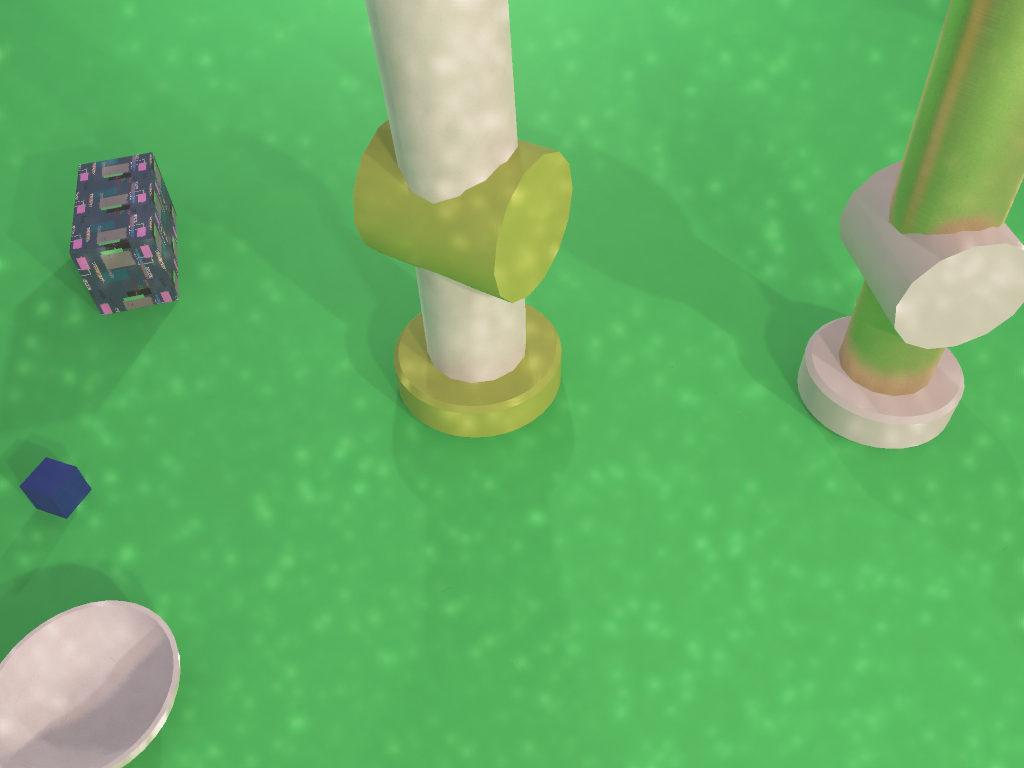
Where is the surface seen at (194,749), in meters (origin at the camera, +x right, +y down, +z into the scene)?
(-0.183, 0.210, 0.493)

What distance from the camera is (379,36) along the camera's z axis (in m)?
0.449

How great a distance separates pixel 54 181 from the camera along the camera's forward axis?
2.927 ft

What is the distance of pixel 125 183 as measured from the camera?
762 millimetres

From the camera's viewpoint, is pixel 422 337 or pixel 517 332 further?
pixel 422 337

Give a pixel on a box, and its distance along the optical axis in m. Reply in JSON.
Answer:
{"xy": [125, 234], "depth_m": 0.711}

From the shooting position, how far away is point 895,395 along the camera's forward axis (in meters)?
0.611

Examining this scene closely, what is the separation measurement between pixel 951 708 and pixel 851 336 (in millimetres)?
250

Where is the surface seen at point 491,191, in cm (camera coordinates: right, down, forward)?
(-1.2, -11.3, 50.2)

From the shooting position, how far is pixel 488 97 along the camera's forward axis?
0.469m

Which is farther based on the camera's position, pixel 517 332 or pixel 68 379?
pixel 68 379

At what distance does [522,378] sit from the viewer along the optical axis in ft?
2.081

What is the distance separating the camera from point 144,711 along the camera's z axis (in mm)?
505

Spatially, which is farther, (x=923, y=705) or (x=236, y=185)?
(x=236, y=185)

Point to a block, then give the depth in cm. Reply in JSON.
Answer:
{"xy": [56, 487], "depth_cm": 59.0}

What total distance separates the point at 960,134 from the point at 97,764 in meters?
0.591

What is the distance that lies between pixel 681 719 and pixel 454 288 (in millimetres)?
300

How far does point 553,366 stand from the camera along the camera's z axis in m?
0.643

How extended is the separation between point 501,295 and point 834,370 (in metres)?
0.266
